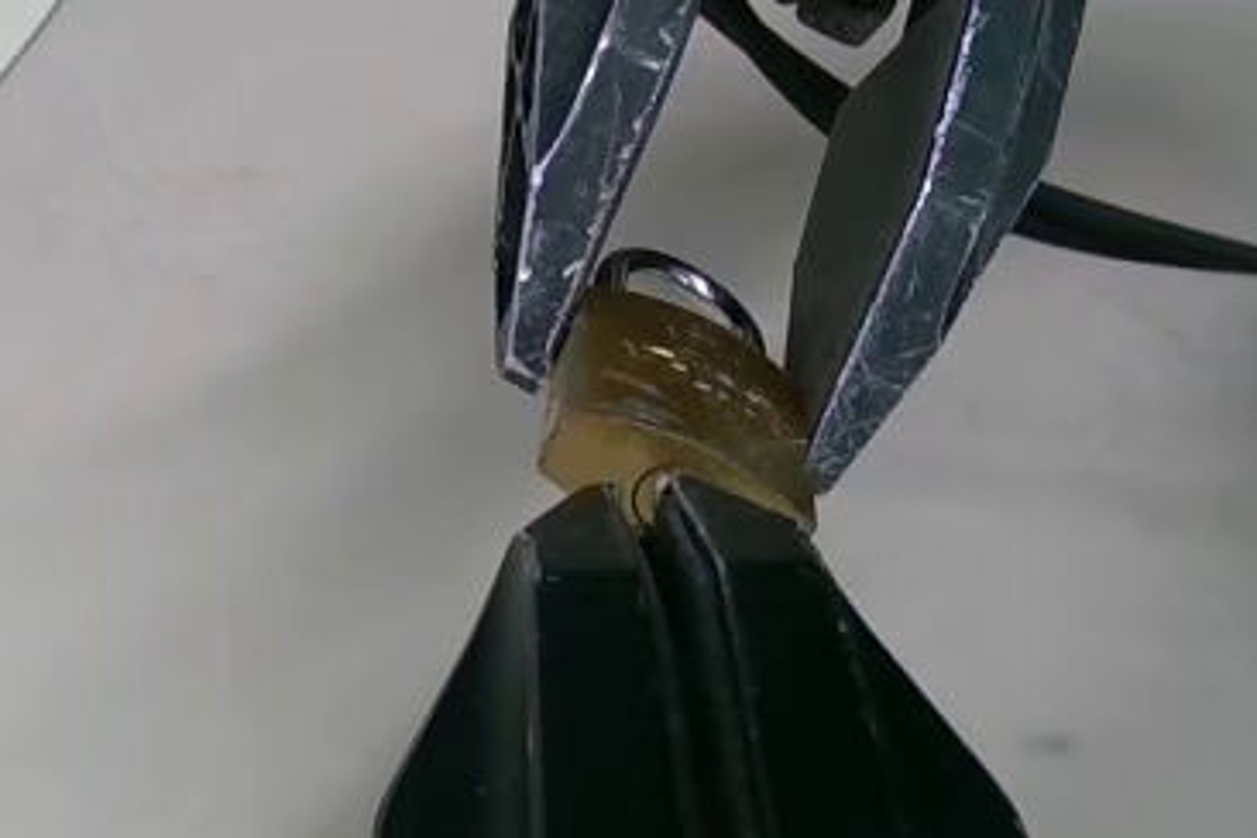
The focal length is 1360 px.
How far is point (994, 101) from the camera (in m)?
0.11
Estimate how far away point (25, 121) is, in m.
0.35
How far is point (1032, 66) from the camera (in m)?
0.12
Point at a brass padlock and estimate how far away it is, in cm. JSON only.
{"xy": [667, 389], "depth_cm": 10.3}
